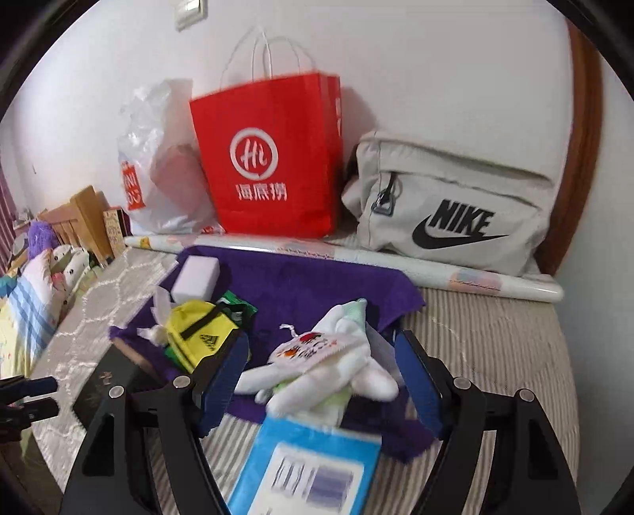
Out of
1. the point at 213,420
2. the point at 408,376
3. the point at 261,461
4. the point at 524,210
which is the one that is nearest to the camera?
the point at 213,420

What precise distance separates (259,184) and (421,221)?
0.830ft

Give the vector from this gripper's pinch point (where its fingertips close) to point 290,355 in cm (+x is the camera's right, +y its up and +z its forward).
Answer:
(-2.7, -3.5, 6.2)

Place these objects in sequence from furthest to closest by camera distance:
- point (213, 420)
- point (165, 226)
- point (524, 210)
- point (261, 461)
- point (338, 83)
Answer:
point (165, 226) → point (338, 83) → point (524, 210) → point (261, 461) → point (213, 420)

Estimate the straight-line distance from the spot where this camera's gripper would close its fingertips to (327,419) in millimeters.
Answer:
74

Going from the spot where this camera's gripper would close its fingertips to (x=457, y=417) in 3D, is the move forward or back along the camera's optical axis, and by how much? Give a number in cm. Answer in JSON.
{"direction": "back", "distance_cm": 7.2}

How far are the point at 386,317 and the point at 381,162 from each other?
0.702 feet

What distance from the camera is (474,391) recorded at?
6.5cm

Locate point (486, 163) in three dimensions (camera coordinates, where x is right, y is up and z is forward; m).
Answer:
(0.231, 0.149, 0.263)

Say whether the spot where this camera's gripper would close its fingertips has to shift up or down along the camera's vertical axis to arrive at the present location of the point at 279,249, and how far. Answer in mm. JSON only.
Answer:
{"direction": "up", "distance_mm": 64}

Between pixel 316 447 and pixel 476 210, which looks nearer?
pixel 316 447

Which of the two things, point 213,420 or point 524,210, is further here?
point 524,210

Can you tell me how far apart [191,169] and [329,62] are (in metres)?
0.323

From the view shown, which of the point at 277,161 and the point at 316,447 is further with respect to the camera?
the point at 277,161

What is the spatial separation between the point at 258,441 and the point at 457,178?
364 millimetres

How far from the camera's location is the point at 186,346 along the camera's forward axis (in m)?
0.231

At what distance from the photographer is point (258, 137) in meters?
0.316

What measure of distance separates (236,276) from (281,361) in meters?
0.198

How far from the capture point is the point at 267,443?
0.456 ft

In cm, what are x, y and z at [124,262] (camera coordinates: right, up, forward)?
(-44.5, 1.5, 41.7)

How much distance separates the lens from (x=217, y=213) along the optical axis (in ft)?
1.507

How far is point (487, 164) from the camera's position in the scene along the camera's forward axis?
0.265m

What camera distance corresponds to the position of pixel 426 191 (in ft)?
0.965

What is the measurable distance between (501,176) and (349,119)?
10.61 inches

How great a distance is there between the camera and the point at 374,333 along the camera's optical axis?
24.0 centimetres

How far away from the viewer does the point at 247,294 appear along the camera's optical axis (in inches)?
12.82

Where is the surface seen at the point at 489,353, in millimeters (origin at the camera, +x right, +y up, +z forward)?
(206, -104, 236)
